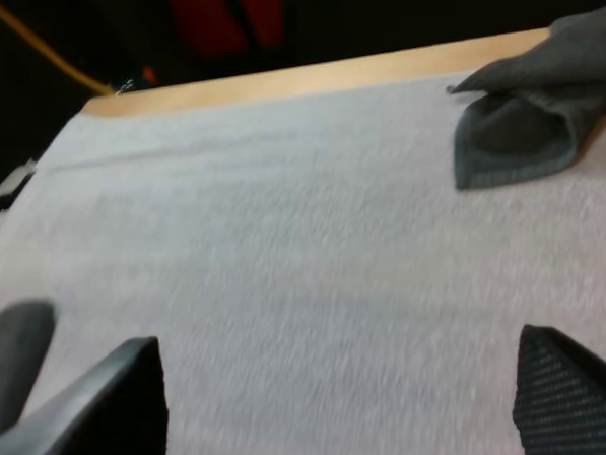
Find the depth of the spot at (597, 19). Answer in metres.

0.493 m

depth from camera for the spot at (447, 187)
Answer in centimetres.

52.4 cm

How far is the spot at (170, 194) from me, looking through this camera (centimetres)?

72.0 cm

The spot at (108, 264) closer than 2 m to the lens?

yes

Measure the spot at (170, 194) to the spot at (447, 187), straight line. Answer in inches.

13.3 in

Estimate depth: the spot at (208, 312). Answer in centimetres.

55.5 cm

